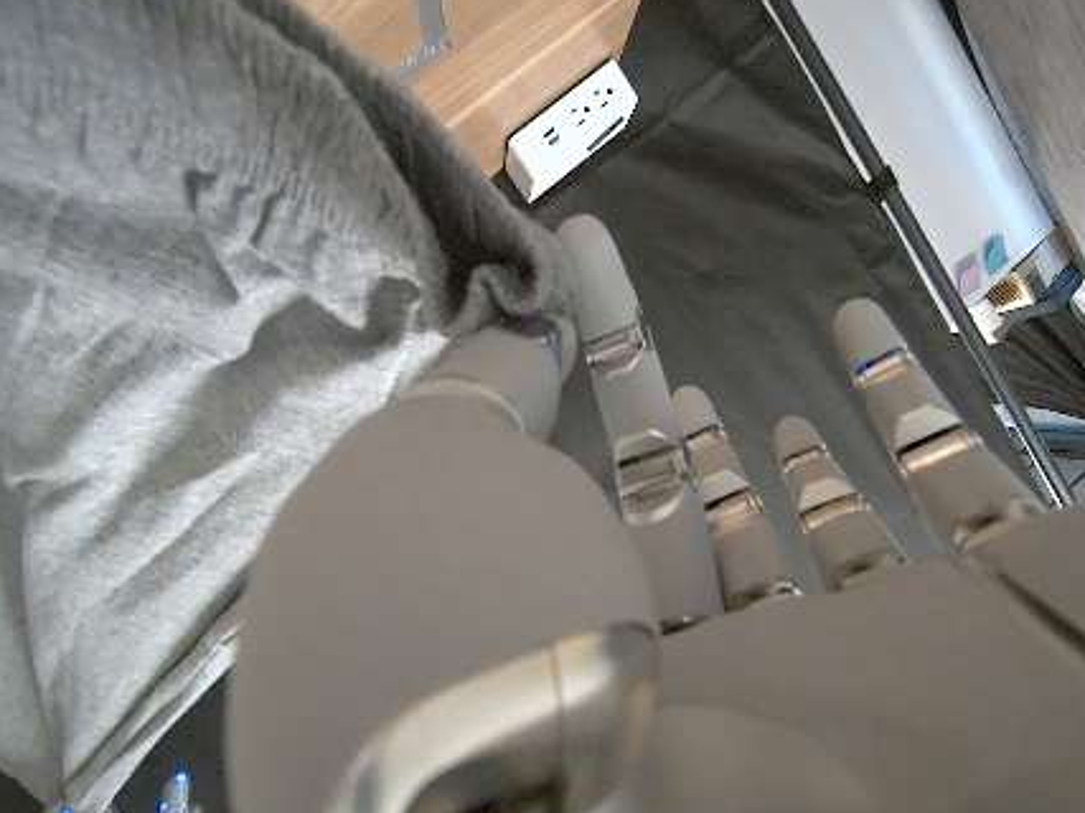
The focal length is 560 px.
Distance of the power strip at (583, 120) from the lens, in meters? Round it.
roughly 0.59 m
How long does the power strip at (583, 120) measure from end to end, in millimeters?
roughly 152 mm
